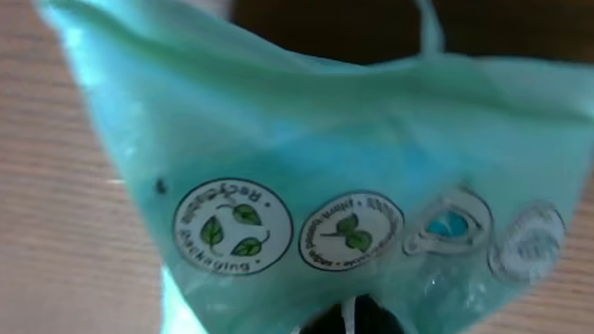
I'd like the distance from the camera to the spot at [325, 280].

0.085 m

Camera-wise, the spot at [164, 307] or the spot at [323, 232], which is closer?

The spot at [323, 232]

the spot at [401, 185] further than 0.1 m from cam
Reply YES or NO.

NO

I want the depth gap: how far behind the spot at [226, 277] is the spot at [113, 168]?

0.022 m

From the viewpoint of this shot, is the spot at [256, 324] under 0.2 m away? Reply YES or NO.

YES

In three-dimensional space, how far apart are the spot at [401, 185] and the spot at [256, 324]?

0.043 m

